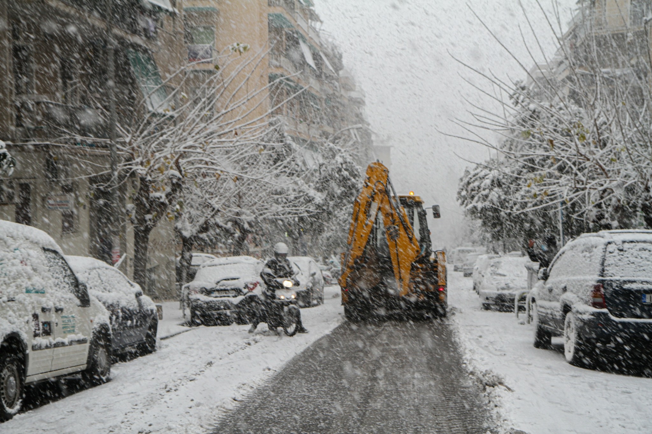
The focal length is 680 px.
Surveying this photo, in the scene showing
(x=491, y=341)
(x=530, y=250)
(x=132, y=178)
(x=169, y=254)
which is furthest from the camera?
(x=169, y=254)

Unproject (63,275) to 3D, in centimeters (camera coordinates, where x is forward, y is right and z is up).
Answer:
(792, -305, -68)

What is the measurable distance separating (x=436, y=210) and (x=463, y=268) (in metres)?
36.8

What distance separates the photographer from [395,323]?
49.2 ft

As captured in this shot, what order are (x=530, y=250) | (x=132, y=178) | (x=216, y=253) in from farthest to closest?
(x=216, y=253)
(x=132, y=178)
(x=530, y=250)

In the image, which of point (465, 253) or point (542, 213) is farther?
point (465, 253)

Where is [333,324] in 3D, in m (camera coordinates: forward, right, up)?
(14.97, 0.16, -2.35)

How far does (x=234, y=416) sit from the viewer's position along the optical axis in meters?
6.27

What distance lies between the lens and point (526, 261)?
19703mm

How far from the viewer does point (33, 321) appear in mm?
6844

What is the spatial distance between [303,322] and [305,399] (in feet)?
28.3

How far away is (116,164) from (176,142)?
5.06 feet

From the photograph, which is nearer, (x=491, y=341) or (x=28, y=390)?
(x=28, y=390)

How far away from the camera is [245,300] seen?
14023 millimetres

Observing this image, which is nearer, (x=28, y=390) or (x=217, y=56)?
(x=28, y=390)

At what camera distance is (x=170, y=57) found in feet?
79.2

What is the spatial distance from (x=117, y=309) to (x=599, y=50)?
10.00 m

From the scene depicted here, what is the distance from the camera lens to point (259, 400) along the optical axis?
6973mm

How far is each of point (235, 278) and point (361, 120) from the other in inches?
2306

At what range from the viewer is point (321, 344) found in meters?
11.3

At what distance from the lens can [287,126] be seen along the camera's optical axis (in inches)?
1556

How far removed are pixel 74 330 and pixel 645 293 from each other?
6631mm

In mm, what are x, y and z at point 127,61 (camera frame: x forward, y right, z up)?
(20938, -6083, 4778)
